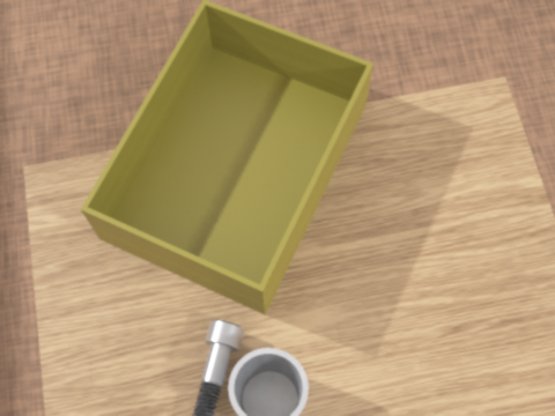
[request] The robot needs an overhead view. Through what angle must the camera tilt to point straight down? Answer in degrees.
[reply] 22
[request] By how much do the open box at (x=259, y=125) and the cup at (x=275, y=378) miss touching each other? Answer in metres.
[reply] 0.035
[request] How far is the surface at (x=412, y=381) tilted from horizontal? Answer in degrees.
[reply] 0
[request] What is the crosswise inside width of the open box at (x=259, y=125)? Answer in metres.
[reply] 0.132
